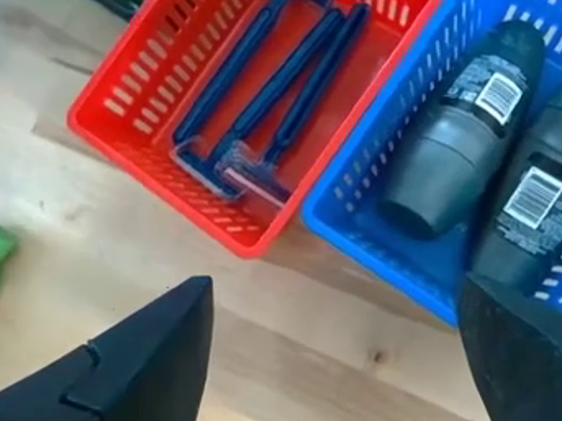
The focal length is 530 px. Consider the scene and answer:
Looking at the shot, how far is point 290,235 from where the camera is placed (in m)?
0.274

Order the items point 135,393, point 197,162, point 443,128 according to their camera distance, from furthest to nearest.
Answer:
point 197,162 > point 443,128 > point 135,393

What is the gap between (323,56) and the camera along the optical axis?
0.276 meters

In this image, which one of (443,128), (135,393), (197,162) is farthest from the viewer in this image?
(197,162)

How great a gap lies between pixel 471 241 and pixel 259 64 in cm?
14.3

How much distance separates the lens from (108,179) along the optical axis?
0.299 m

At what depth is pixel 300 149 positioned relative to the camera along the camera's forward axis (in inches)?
10.82

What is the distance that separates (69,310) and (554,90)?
0.265m

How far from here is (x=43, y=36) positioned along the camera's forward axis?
0.323 m

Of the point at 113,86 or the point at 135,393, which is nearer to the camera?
the point at 135,393

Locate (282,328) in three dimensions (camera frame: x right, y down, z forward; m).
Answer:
(0.001, 0.059, 0.268)

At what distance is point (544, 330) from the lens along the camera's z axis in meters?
0.080

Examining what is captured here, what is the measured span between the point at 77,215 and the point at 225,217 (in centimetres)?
10.3

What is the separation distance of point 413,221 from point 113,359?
0.571 feet

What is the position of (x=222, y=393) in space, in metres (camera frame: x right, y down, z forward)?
(-0.029, 0.092, 0.268)

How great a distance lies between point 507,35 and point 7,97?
27.9 centimetres

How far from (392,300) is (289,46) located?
0.144m

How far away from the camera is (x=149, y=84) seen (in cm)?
27.1

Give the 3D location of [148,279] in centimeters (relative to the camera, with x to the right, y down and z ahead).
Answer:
(-7.0, 3.7, 28.6)

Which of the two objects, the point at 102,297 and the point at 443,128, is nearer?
the point at 443,128

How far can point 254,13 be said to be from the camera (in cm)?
29.4

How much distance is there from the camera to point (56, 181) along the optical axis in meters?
0.306
